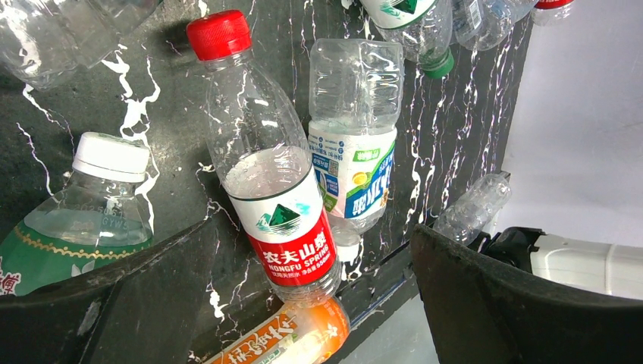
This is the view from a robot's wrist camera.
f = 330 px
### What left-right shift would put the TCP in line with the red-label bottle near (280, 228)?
2.1 centimeters to the left.

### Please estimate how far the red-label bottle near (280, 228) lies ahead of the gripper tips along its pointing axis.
About 3.6 centimeters.

